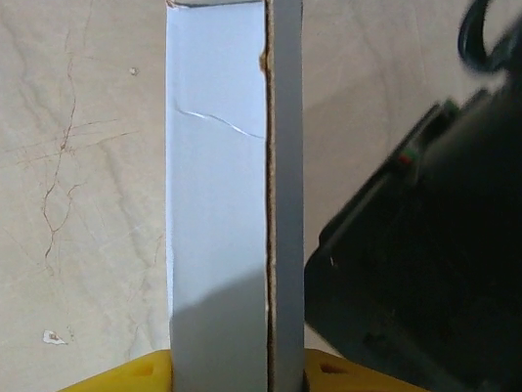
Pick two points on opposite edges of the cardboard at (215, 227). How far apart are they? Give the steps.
Actual size ≈ 2.7 cm
Opposite edges: (167, 228), (301, 227)
Apparent size = √((301 - 167)² + (228 - 227)²) = 134 px
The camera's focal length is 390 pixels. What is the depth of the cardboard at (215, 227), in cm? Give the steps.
Depth = focal length × actual size / apparent size = 390 × 2.7 / 134 = 7.9 cm
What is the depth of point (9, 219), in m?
0.17
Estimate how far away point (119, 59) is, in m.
0.19
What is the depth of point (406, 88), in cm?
28.1
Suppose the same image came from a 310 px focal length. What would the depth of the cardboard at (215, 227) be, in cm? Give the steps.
Depth = focal length × actual size / apparent size = 310 × 2.7 / 134 = 6.2 cm
